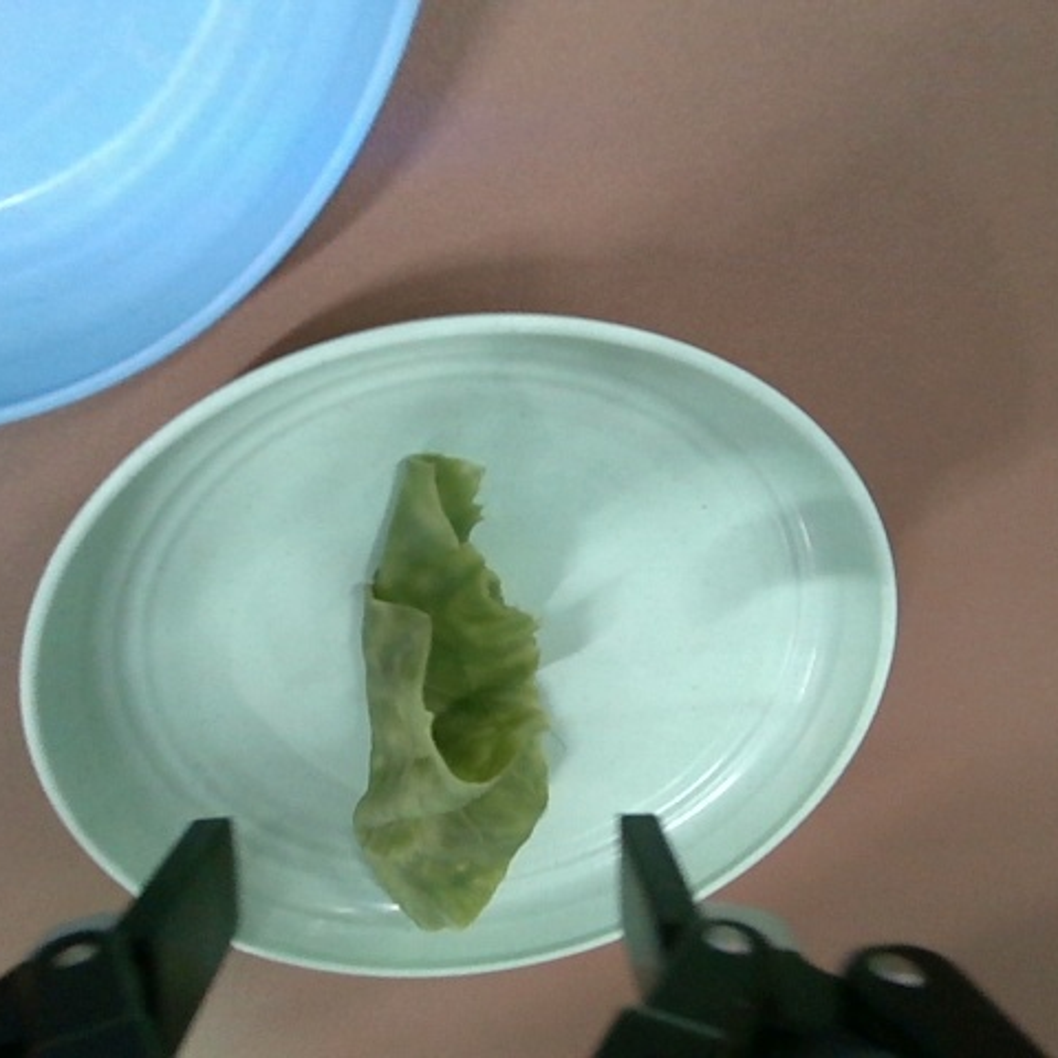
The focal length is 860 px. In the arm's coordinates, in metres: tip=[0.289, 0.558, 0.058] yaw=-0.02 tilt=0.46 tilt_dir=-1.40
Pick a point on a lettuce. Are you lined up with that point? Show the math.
Lettuce: at (448, 695)
Going straight down, the gripper lands at: (423, 743)
Offset right in the image ~ 0.007 m
Offset up in the image ~ 0.004 m
Image right, in the arm's axes = (cos(yaw), sin(yaw)) = (cos(-0.02), sin(-0.02)) = (1.000, -0.020)
Image up, in the arm's axes = (-sin(yaw), cos(yaw)) = (0.020, 1.000)
Move = offset right * image right + offset up * image up = 0.007 * (1.000, -0.020) + 0.004 * (0.020, 1.000) = (0.007, 0.004) m
Goal = tip + move = (0.289, 0.558) + (0.007, 0.004) = (0.296, 0.562) m
Length of the move = sqrt(0.007**2 + 0.004**2) = 0.008 m
Lined up (within 0.02 m)? 0.008 < 0.02, so yes
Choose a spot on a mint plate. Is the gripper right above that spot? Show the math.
Mint plate: at (746, 530)
Going straight down, the gripper lands at: (423, 743)
Offset right in the image ~ 0.074 m
Offset up in the image ~ 0.038 m
Image right, in the arm's axes = (cos(yaw), sin(yaw)) = (cos(-0.02), sin(-0.02)) = (1.000, -0.020)
Image up, in the arm's axes = (-sin(yaw), cos(yaw)) = (0.020, 1.000)
Move = offset right * image right + offset up * image up = 0.074 * (1.000, -0.020) + 0.038 * (0.020, 1.000) = (0.075, 0.037) m
Goal = tip + move = (0.289, 0.558) + (0.075, 0.037) = (0.364, 0.595) m
Length of the move = sqrt(0.075**2 + 0.037**2) = 0.084 m
Lined up (within 0.02 m)? 0.084 >= 0.02, so no
